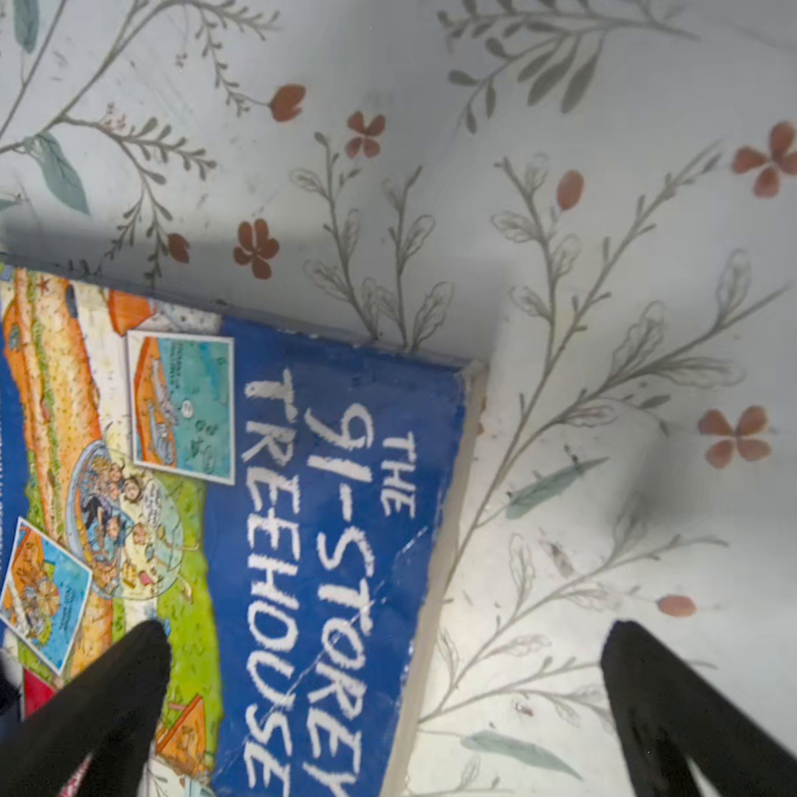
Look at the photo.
If this photo were rotated 180 degrees, would the book near 206,471 end up left of centre?
A) no B) yes
A
If the book near 206,471 had to be moved to sit on the centre marker, should it go left or right?
A) left B) right
B
